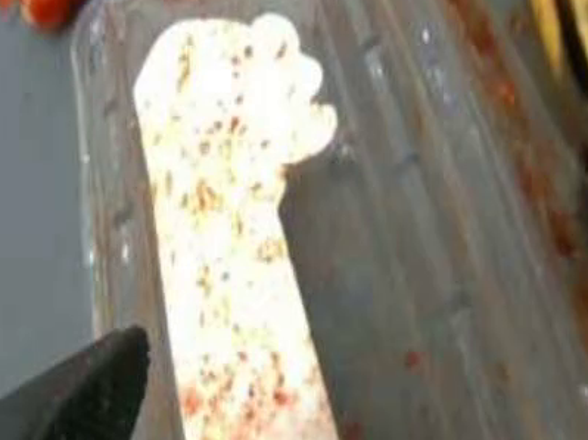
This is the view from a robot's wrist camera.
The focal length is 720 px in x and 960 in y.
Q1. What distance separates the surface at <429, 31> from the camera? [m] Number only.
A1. 0.190

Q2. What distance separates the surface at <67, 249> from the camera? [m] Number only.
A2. 0.225

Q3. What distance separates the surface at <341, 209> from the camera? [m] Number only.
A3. 0.185

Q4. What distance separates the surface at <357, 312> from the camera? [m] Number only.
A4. 0.176

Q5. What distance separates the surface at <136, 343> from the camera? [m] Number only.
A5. 0.125

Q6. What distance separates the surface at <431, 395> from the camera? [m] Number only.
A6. 0.166

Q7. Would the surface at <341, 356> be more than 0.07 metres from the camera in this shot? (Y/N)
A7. Y

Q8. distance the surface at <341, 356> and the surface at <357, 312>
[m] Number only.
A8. 0.009

